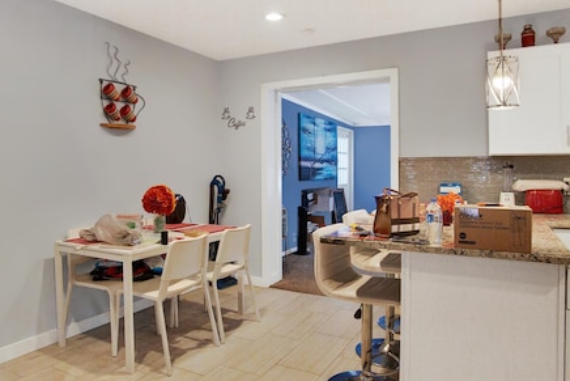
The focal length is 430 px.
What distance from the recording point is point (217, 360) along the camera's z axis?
2.85m

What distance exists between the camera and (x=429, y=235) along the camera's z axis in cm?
212

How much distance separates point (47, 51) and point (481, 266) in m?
3.06

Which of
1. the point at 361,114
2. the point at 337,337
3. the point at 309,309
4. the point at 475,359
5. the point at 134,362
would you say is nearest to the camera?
the point at 475,359

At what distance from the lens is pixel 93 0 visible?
3.00 meters

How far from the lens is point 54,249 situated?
304 centimetres

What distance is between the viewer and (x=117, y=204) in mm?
3558

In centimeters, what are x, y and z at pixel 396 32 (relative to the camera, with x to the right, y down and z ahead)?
(100, -142, 383)

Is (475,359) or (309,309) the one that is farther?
(309,309)

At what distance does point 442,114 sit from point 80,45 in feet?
9.92

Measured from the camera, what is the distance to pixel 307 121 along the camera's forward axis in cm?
682

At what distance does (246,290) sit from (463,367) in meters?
2.73

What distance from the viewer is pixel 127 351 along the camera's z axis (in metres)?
2.63

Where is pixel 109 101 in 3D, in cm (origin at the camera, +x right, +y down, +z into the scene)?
(-145, -73, 342)

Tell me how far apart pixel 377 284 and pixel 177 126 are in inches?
103

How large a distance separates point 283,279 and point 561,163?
2.90 meters

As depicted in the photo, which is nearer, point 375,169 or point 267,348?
point 267,348

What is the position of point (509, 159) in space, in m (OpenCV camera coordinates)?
(1.81, -0.26, 3.55)

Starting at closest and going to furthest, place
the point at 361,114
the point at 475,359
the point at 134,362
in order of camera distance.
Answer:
the point at 475,359 → the point at 134,362 → the point at 361,114

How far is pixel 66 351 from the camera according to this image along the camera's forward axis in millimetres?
2935

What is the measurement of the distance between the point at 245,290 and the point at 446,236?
8.45 feet

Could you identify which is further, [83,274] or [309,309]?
[309,309]

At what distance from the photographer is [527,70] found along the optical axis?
10.5ft
